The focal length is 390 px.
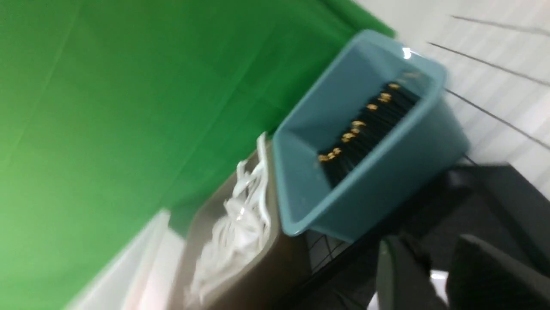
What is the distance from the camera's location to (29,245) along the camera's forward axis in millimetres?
775

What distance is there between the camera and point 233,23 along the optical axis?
603 millimetres

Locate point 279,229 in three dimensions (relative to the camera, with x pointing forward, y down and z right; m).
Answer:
(0.445, 0.077, -0.003)

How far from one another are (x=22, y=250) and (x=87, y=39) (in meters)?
0.466

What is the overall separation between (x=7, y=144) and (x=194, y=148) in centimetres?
31.0

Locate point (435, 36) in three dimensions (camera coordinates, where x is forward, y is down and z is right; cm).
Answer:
(60.1, -19.3, 23.4)

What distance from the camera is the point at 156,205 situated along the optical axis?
75.9 centimetres

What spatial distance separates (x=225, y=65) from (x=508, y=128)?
422 mm

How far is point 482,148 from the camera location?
393mm

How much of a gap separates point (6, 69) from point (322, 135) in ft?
1.658

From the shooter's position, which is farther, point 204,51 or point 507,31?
point 204,51

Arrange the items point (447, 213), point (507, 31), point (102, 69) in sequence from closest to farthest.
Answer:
point (447, 213), point (507, 31), point (102, 69)

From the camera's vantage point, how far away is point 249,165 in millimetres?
702

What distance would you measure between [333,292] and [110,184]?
483 millimetres

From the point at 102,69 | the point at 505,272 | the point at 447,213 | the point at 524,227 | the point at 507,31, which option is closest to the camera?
the point at 505,272

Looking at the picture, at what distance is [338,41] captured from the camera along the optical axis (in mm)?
633

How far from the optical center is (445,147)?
393mm

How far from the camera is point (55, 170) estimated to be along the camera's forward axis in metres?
0.697

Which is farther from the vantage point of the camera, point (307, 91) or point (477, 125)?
point (307, 91)

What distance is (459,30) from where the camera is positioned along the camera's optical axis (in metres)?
0.552

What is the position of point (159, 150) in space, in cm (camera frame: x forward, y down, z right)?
(69.9, -2.0, -22.2)

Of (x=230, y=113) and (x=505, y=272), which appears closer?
(x=505, y=272)

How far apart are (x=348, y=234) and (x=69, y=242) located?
0.612 meters
